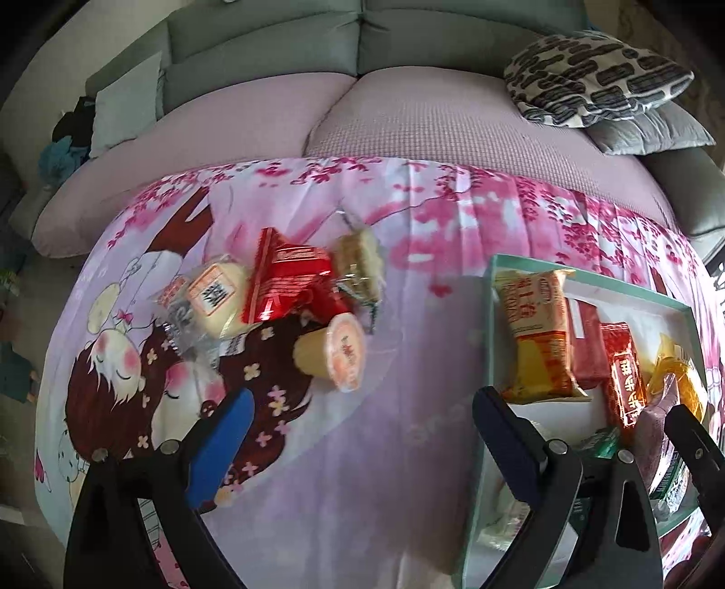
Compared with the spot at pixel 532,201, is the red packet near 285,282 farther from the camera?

no

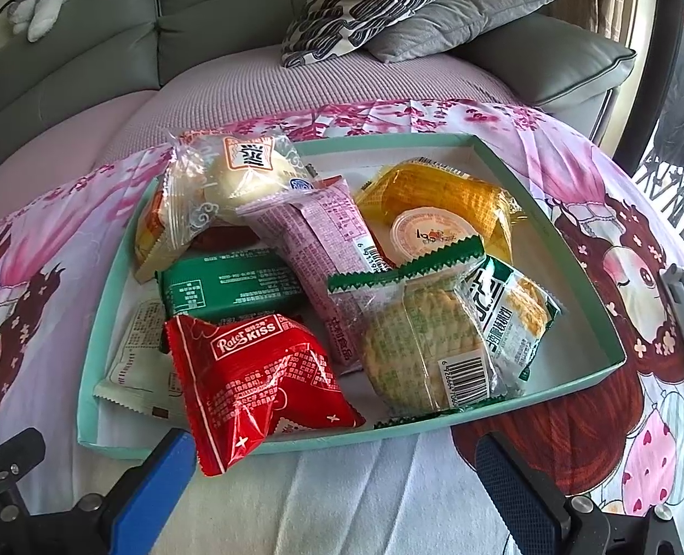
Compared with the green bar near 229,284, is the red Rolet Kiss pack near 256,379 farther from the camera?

no

